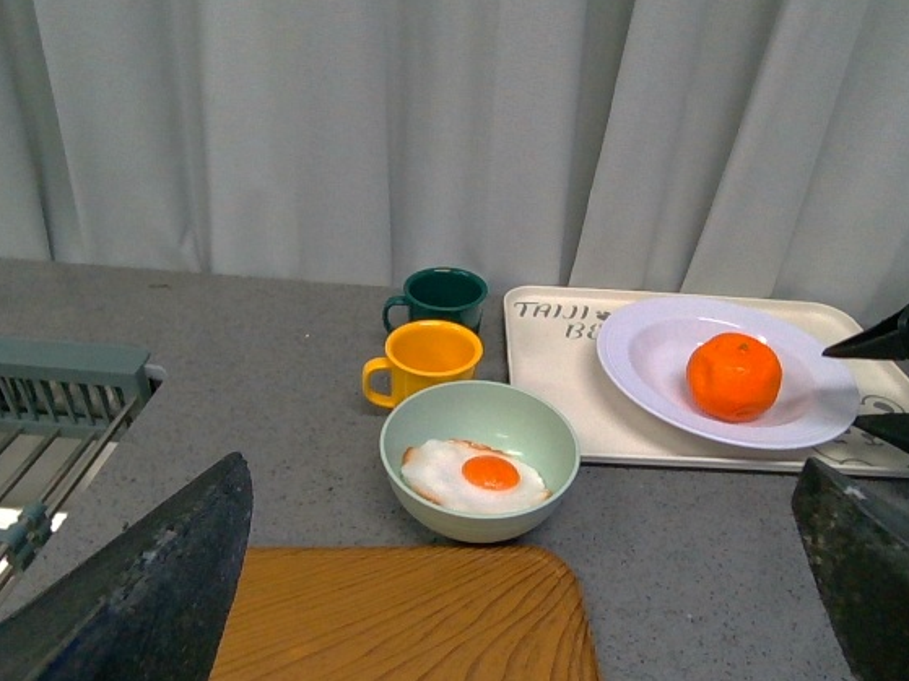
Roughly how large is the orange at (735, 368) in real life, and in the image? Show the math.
True span: about 7.5 cm
Endpoints: (719, 418), (746, 335)
Apparent span = sqrt((746 - 719)^2 + (418 - 335)^2) = 87 px
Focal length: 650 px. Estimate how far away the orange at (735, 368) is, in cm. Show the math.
Distance = focal length * true span / apparent span = 650 * 7.5 / 87 = 56.0 cm
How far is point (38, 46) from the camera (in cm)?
61.5
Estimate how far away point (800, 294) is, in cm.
71.5
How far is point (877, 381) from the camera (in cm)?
62.7
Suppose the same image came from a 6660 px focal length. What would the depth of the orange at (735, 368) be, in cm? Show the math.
Distance = focal length * true span / apparent span = 6660 * 7.5 / 87 = 574.1 cm
